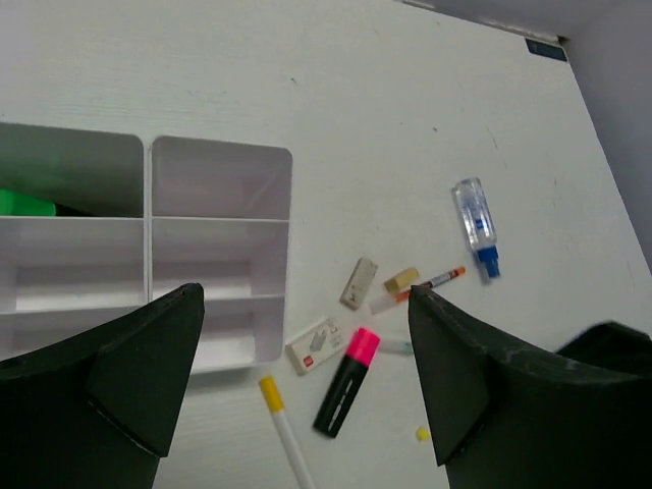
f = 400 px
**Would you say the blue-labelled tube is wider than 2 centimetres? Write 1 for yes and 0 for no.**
1

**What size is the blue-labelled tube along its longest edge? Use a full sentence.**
A ruler laid along the blue-labelled tube would read about 13.0 centimetres.

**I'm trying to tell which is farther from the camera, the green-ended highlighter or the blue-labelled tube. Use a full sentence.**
Of the pair the green-ended highlighter and the blue-labelled tube, the one farther out is the blue-labelled tube.

